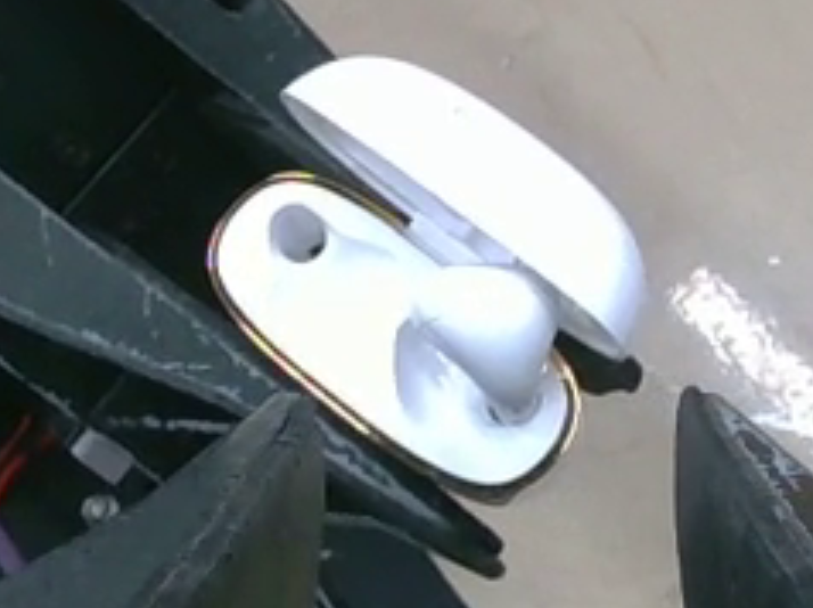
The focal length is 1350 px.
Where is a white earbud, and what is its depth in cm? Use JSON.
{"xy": [490, 322], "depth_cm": 15.2}
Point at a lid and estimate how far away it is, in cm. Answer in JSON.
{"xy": [483, 189], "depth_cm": 15.6}
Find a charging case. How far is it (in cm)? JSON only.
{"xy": [322, 264], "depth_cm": 17.1}
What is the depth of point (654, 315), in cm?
47.3
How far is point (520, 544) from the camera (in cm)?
45.0
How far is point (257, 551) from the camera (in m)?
0.111
